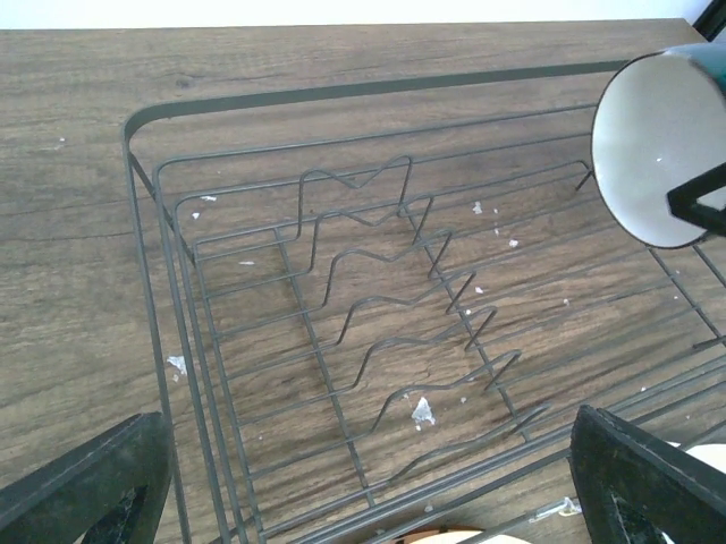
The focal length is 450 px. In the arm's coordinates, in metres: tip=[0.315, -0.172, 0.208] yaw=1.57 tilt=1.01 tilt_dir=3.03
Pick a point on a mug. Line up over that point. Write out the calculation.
Mug: pixel (659, 124)
Where the gripper would land: (316, 511)
Offset right in the picture ≈ 0.176 m
Offset up in the picture ≈ 0.186 m
Picture right, in the arm's axes = (cos(yaw), sin(yaw)) = (cos(1.57), sin(1.57)) = (0.001, 1.000)
Picture up, in the arm's axes = (-sin(yaw), cos(yaw)) = (-1.000, 0.001)
Move = offset right × picture right + offset up × picture up = 0.176 × (0.001, 1.000) + 0.186 × (-1.000, 0.001) = (-0.186, 0.176) m
Goal = tip + move = (0.315, -0.172) + (-0.186, 0.176) = (0.129, 0.004) m
Distance to move = √((-0.186)² + 0.176²) = 0.256 m
Lined up before moving (within 0.02 m)? 0.256 ≥ 0.02, so no
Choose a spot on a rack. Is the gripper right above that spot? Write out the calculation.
Rack: pixel (379, 265)
Where the gripper would land: (316, 511)
Offset right in the picture ≈ 0.041 m
Offset up in the picture ≈ 0.175 m
Picture right, in the arm's axes = (cos(yaw), sin(yaw)) = (cos(1.57), sin(1.57)) = (0.001, 1.000)
Picture up, in the arm's axes = (-sin(yaw), cos(yaw)) = (-1.000, 0.001)
Move = offset right × picture right + offset up × picture up = 0.041 × (0.001, 1.000) + 0.175 × (-1.000, 0.001) = (-0.175, 0.041) m
Goal = tip + move = (0.315, -0.172) + (-0.175, 0.041) = (0.140, -0.131) m
Distance to move = √((-0.175)² + 0.041²) = 0.180 m
Lined up (within 0.02 m)? 0.180 ≥ 0.02, so no
